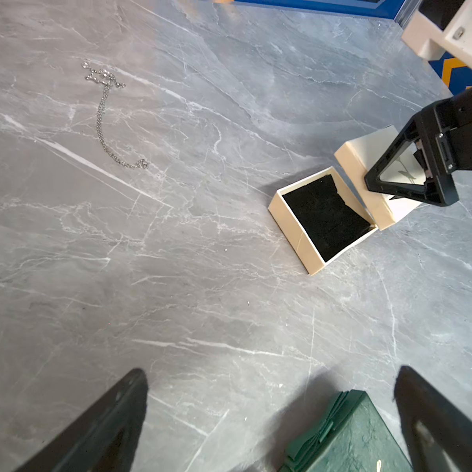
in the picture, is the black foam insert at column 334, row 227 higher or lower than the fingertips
higher
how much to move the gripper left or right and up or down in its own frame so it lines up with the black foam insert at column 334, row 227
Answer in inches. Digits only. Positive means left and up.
-2.6, -1.4
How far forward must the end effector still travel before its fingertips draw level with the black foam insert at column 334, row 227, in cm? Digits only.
18.9
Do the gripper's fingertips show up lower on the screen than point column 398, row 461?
no
